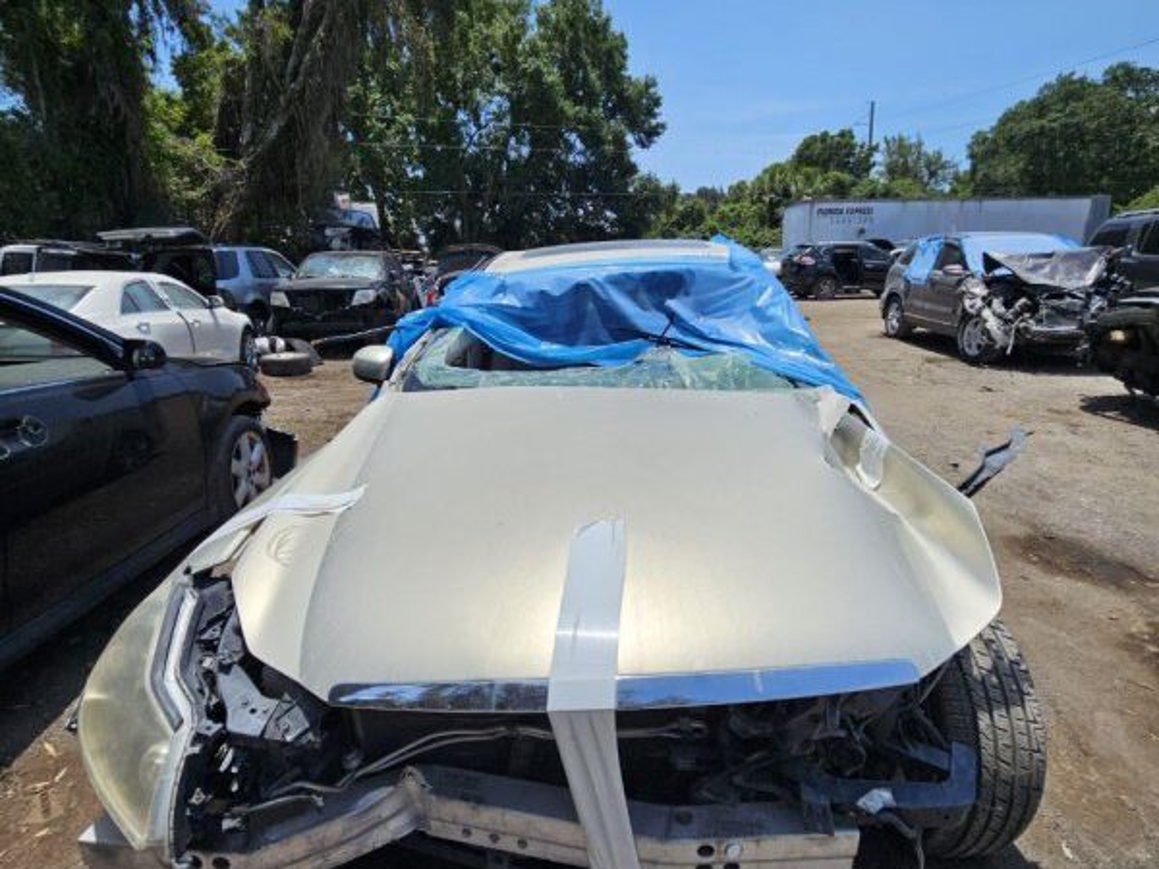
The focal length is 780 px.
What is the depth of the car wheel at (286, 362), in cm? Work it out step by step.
Edges: (259, 365), (314, 363)
Physical span ~ 29.6 cm
Span in the image = sqrt((314 - 259)**2 + (365 - 363)**2) = 55 px
Depth = focal length * physical span / span in the image = 780 * 29.6 / 55 = 419.8 cm
